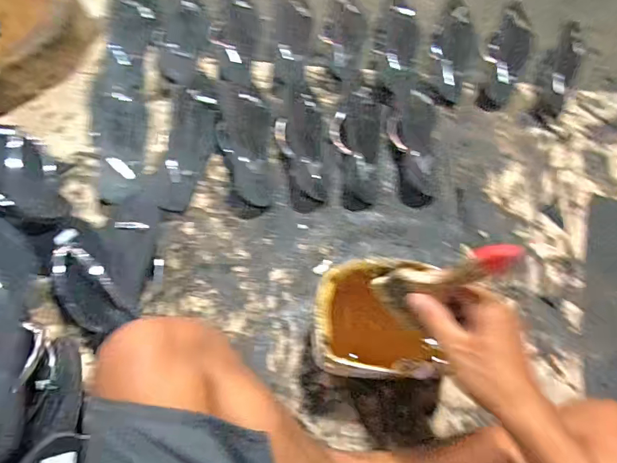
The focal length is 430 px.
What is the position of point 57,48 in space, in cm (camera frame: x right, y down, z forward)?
(-45.7, -33.3, 82.7)

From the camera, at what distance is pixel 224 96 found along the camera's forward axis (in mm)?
749

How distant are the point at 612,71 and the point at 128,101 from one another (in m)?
0.927

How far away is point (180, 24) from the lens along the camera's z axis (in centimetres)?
85.6

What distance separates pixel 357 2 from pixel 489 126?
375 millimetres

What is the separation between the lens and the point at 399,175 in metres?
0.723

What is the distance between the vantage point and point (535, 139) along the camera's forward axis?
754 mm

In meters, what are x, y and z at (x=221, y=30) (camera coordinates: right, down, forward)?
(-0.166, -0.390, 0.855)

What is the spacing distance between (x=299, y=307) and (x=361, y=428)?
0.607ft

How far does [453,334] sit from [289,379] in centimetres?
30.6

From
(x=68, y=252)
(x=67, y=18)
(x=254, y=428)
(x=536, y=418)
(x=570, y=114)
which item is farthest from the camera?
(x=67, y=18)

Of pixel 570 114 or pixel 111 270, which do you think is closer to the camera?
pixel 111 270

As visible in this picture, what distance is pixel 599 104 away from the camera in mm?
763

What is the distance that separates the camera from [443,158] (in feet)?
2.370

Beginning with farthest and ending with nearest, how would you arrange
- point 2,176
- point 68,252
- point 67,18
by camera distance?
point 67,18
point 2,176
point 68,252

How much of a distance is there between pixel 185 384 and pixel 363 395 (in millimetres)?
279

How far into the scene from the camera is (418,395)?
0.592 m

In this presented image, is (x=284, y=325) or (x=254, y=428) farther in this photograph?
(x=284, y=325)

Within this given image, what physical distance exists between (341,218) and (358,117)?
0.194 metres

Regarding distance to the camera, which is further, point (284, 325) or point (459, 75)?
point (459, 75)

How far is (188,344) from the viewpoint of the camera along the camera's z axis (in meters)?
0.434

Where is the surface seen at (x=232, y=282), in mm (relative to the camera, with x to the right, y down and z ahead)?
(-114, 77, 667)

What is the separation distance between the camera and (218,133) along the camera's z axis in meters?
0.740
